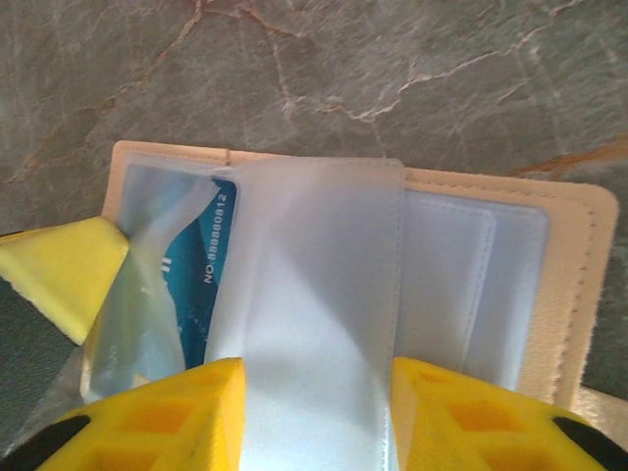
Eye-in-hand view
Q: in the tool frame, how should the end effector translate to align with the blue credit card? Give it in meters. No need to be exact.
0.04m to the left, 0.01m up.
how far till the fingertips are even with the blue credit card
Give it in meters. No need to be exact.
0.04m.
